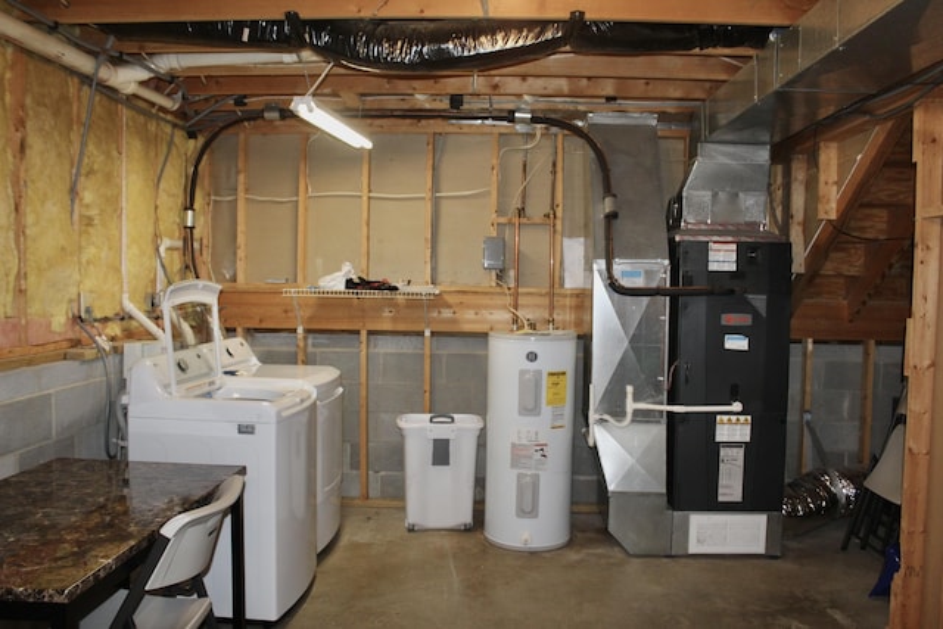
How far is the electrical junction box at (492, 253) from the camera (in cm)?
404.3
